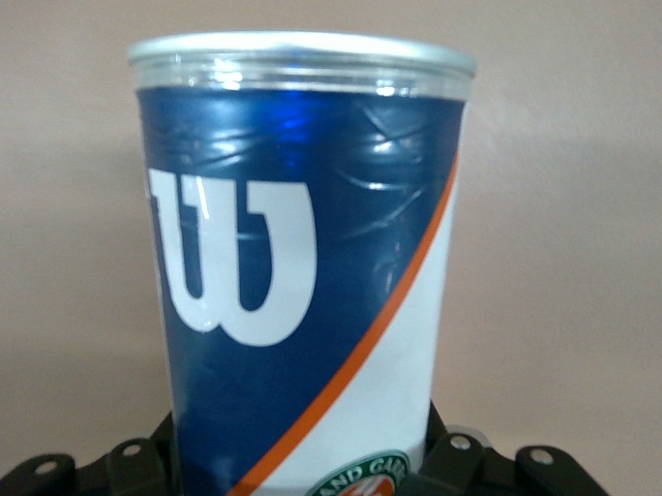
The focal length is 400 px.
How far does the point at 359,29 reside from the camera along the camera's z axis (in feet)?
0.83

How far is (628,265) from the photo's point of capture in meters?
0.28

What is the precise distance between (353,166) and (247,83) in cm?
2.4

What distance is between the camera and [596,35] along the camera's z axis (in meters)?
0.25

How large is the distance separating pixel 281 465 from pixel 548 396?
0.966 feet

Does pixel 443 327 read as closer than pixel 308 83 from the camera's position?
No

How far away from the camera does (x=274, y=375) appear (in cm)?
8.2

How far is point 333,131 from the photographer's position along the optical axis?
7.2 cm

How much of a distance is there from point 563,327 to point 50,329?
1.316 feet

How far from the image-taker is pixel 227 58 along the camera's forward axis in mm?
70

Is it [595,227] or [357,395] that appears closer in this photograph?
[357,395]

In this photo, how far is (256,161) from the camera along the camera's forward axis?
0.07m

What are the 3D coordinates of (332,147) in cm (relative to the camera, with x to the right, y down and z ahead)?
(0.0, -1.9, 7.3)

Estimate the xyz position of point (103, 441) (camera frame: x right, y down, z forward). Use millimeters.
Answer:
(-200, 168, 346)

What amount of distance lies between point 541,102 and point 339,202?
24.2 centimetres

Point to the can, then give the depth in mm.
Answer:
(300,269), 77 mm

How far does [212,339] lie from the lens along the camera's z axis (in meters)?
0.08

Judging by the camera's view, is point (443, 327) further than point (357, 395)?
Yes
